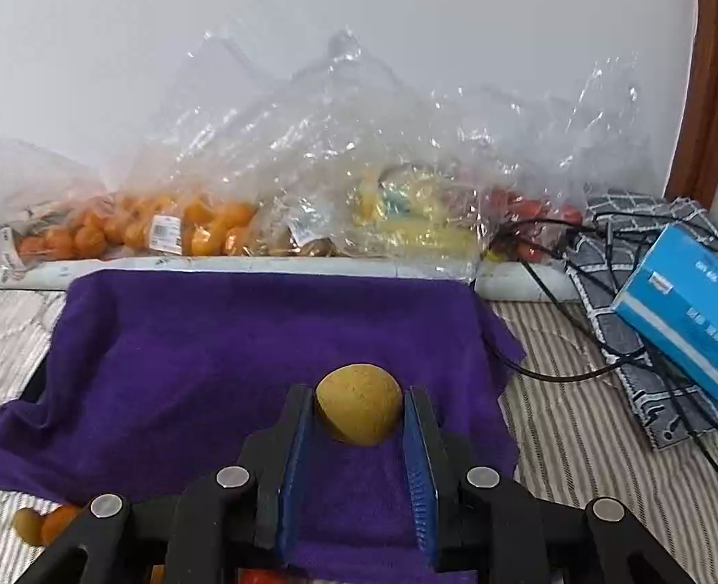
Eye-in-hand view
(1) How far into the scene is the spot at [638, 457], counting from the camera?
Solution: It's roughly 22.3 centimeters from the lens.
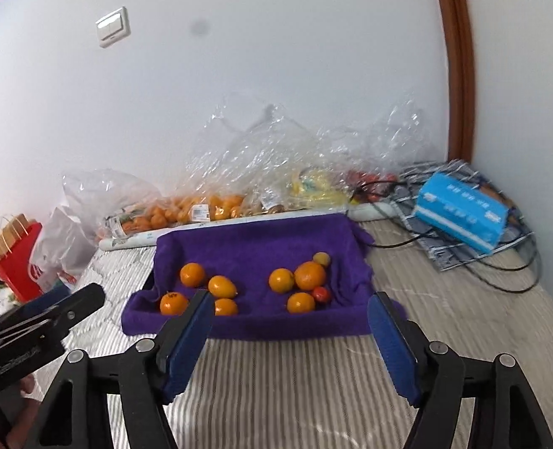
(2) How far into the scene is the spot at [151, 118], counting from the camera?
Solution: It's roughly 52.6 centimeters from the lens.
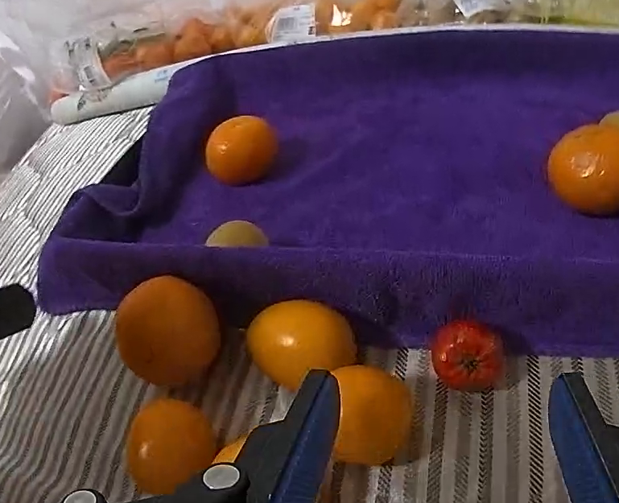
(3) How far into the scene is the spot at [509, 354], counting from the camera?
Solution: It's roughly 16.3 centimeters from the lens.
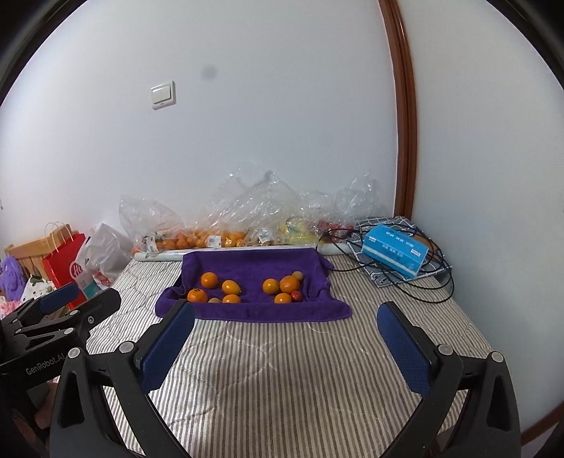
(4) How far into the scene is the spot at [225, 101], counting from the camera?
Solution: It's roughly 55.0 centimeters from the lens.
